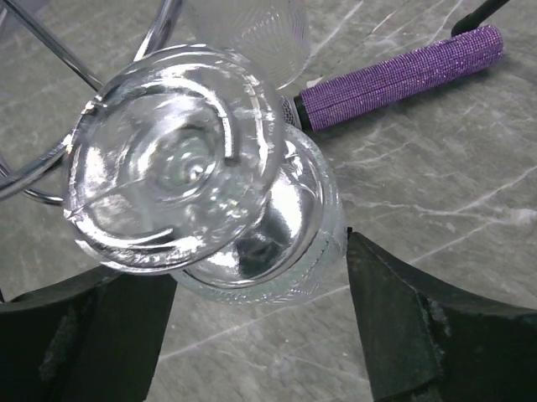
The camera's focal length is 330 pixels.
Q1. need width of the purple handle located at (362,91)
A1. 0.037 m

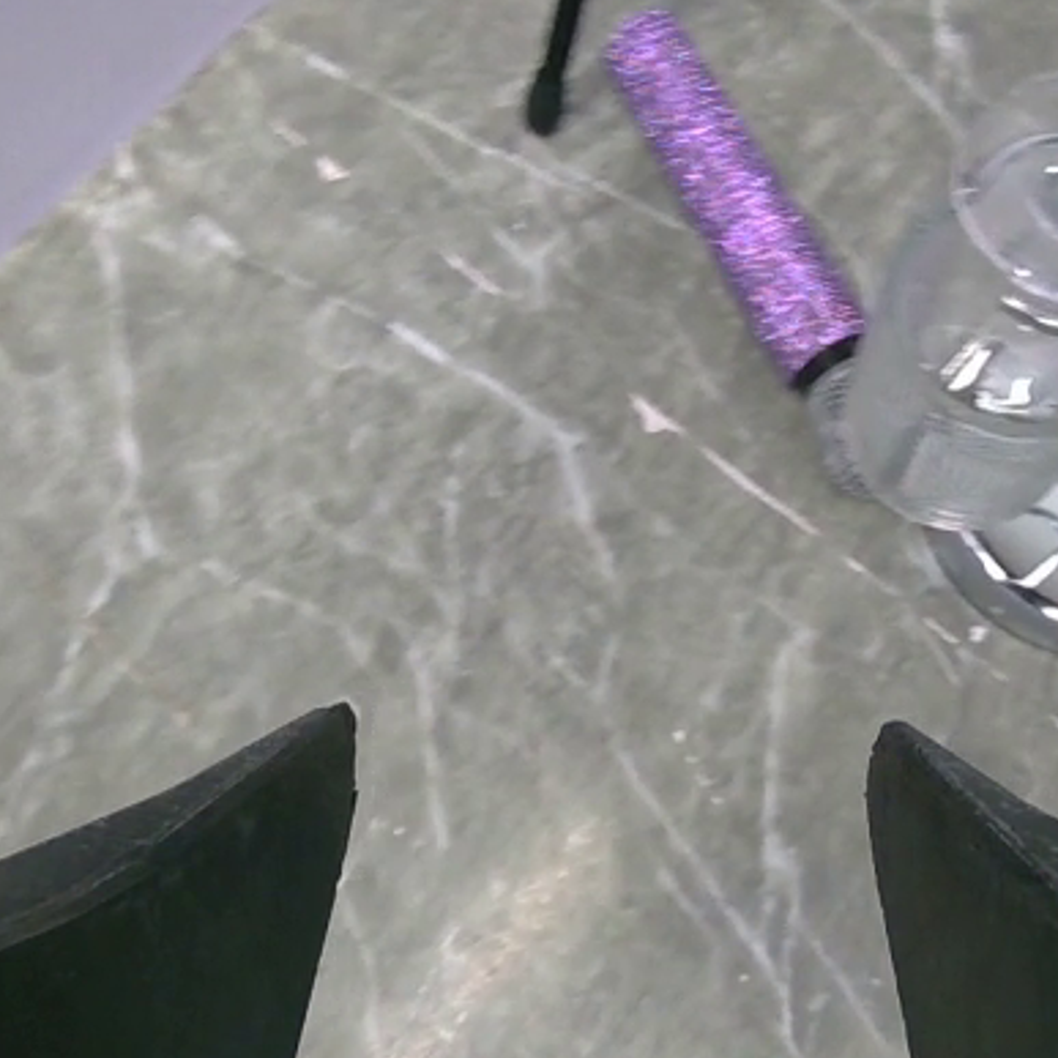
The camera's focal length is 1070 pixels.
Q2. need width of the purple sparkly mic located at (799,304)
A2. 0.038 m

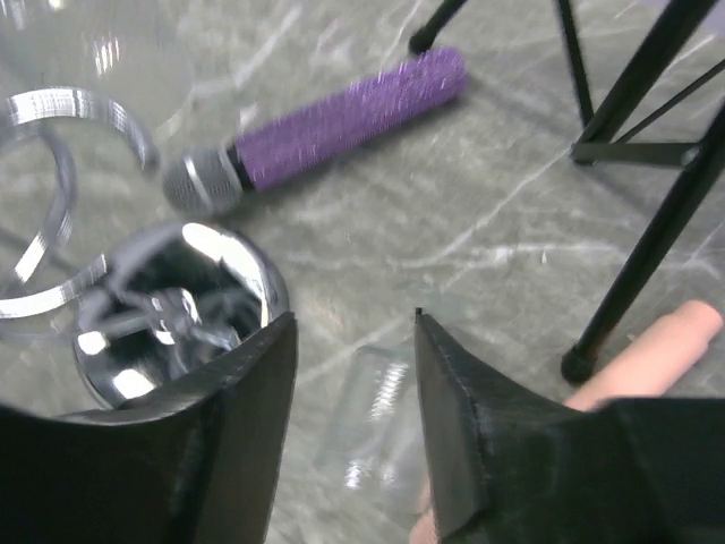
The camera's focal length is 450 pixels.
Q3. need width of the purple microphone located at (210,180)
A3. 0.039 m

